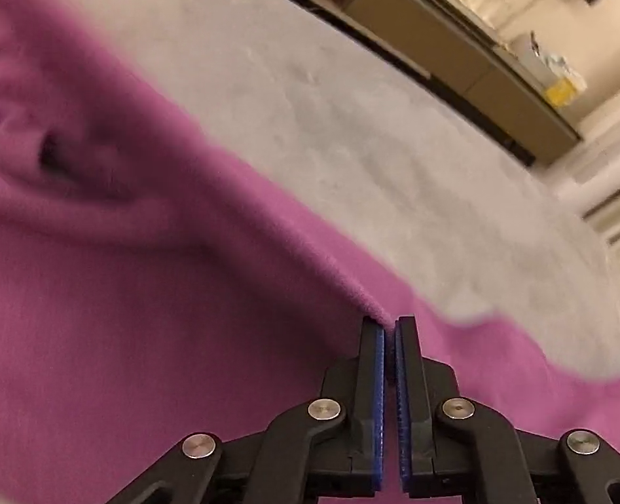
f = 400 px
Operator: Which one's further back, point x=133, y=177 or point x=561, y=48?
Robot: Point x=561, y=48
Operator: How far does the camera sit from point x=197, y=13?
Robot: 0.8 feet
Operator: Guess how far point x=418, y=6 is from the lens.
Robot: 4.1 feet
